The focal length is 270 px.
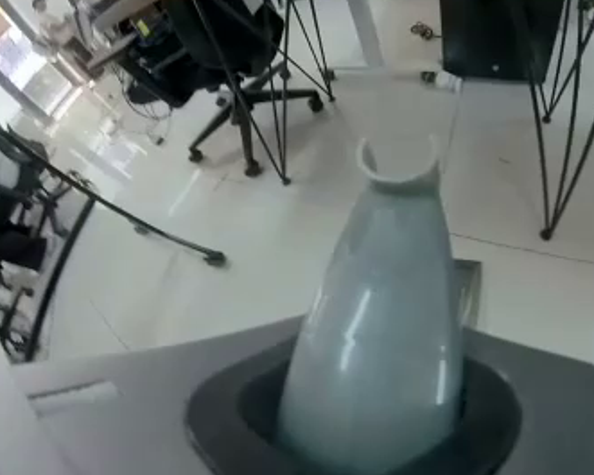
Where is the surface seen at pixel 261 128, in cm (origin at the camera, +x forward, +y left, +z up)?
(117.3, 17.7, 48.3)

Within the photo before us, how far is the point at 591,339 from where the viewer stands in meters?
0.431

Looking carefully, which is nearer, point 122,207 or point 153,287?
point 153,287

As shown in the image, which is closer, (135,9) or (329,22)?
(135,9)

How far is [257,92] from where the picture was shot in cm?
108.4

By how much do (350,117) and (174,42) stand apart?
726 mm

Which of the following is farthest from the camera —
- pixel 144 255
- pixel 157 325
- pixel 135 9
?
pixel 144 255

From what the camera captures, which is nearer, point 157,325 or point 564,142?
point 564,142

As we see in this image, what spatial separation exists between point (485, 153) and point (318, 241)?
2.033 ft

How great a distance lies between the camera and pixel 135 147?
164.2 centimetres

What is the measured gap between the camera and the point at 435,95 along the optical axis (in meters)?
0.855

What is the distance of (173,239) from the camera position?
102.0 cm

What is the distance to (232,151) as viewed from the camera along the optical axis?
1.207 meters

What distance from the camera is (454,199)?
707mm

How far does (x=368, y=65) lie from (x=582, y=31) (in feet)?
2.838

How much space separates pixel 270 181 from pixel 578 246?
3.448ft

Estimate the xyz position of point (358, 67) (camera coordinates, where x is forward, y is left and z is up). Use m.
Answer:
(1.049, -0.251, 0.772)

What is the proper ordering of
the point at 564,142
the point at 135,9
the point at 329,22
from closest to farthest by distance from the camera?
the point at 135,9
the point at 564,142
the point at 329,22

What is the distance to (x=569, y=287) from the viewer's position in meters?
0.492

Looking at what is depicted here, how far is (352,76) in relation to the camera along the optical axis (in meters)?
1.083

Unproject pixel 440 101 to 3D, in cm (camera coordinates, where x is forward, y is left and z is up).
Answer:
(83.6, -53.4, 50.9)

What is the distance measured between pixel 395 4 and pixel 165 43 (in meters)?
1.377

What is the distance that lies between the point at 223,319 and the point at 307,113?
87.0 cm
